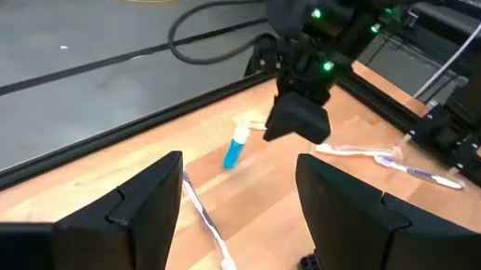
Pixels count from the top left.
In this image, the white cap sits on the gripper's right.
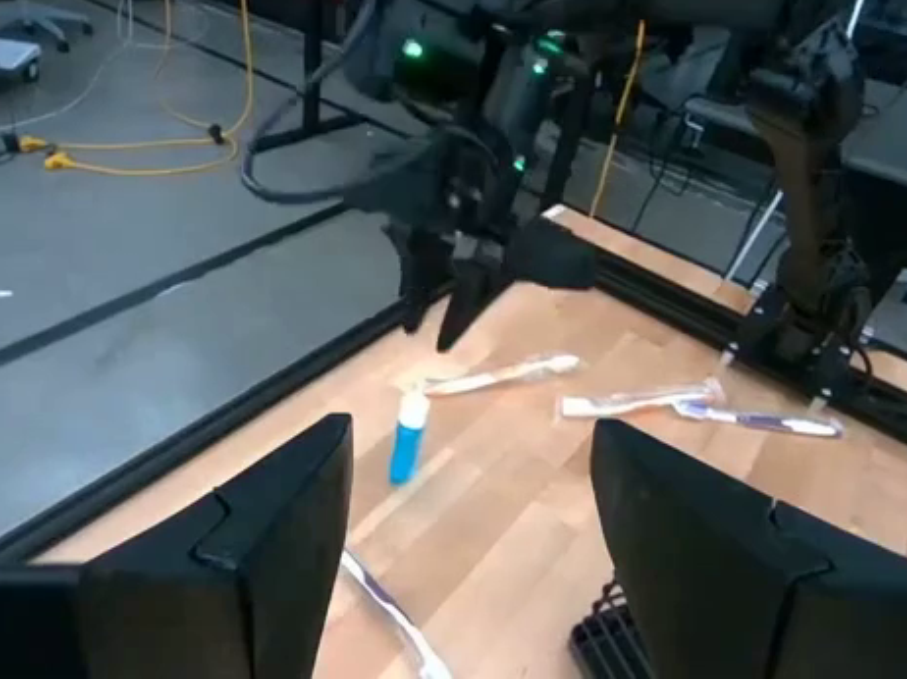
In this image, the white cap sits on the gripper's left.
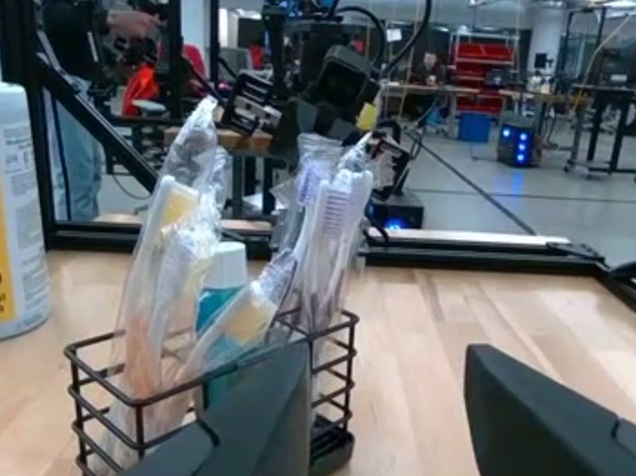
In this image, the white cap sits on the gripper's left.
